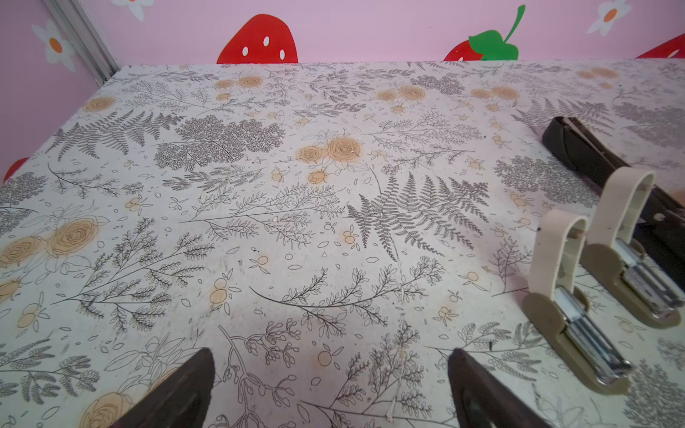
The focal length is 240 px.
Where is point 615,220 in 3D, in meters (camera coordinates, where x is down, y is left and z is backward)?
(-0.003, -0.210, -0.178)

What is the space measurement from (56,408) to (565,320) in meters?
0.333

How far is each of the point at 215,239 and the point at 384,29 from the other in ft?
1.484

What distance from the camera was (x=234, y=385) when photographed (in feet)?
0.511

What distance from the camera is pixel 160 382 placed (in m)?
0.157

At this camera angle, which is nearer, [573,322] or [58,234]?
[573,322]

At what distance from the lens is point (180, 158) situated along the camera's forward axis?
0.929 ft

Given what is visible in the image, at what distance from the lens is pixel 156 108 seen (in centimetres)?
34.5

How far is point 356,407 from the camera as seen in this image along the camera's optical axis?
149 mm

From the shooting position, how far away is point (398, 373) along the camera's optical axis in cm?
16.0

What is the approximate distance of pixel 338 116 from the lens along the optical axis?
33.6 centimetres

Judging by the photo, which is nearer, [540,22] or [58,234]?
[58,234]

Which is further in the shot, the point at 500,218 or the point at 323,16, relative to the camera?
the point at 323,16

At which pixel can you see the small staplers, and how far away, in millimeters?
[571,318], 159 millimeters

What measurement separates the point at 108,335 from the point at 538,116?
1.730ft

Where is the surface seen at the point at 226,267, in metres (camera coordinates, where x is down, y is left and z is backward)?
(0.034, 0.091, -0.203)

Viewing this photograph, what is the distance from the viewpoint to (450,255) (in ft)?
0.690

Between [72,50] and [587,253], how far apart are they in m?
0.746
